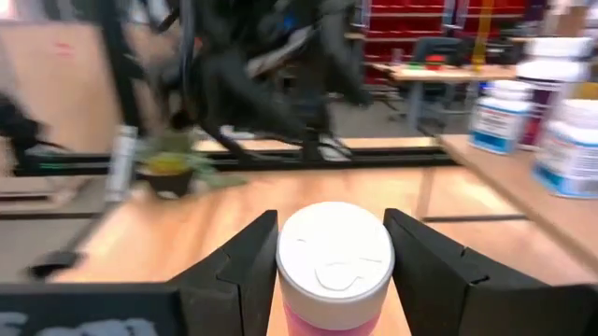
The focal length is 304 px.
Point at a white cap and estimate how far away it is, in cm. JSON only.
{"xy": [334, 252], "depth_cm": 9.0}
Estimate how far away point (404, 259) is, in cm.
8.7
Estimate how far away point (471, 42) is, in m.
2.513
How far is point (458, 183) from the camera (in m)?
0.604
